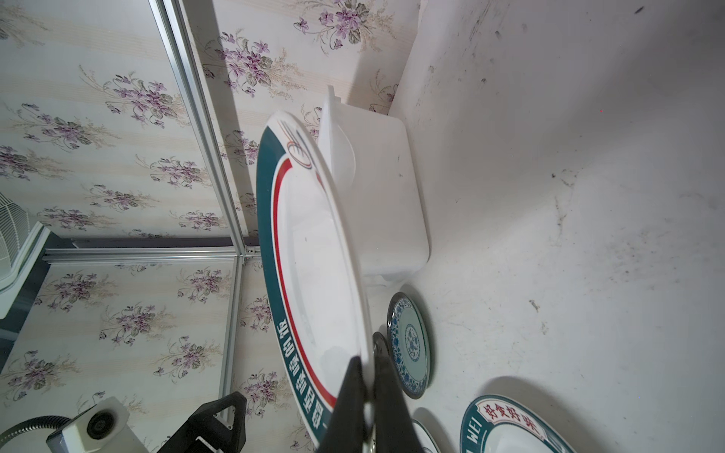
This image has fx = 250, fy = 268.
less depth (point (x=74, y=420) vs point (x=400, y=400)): Point (x=400, y=400)
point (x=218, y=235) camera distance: 98.6 centimeters
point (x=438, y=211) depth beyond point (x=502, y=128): 10.5 centimeters
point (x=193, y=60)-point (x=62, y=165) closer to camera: Point (x=193, y=60)
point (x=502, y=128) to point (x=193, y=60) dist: 49.8 centimeters
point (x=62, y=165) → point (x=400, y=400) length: 96.2 centimeters
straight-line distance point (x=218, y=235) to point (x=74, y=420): 81.2 centimeters
